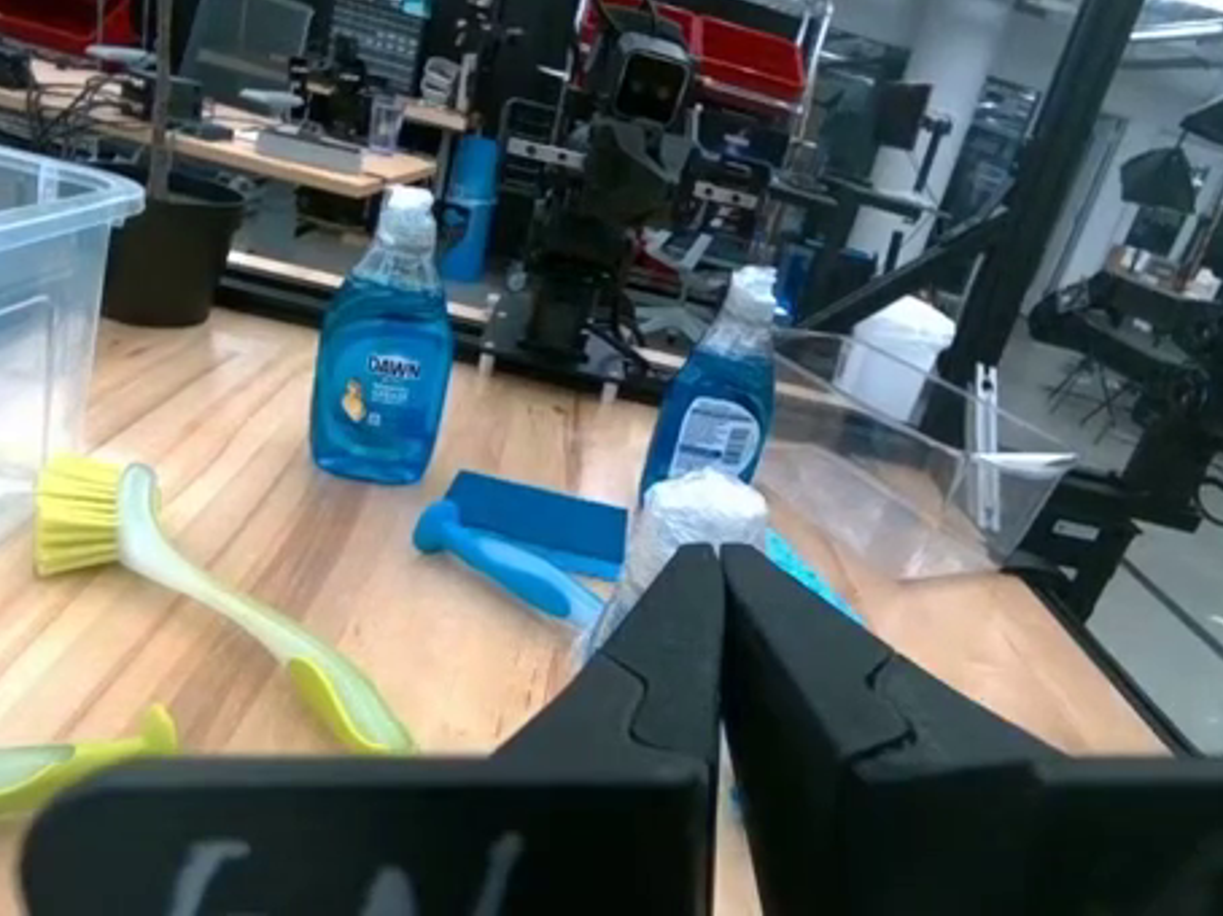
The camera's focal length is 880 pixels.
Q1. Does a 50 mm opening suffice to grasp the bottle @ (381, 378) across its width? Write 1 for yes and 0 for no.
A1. 0

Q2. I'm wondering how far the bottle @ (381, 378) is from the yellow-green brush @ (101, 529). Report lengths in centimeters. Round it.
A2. 17

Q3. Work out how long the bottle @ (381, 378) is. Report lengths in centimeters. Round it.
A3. 17

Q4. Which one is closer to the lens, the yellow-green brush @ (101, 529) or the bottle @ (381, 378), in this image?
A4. yellow-green brush

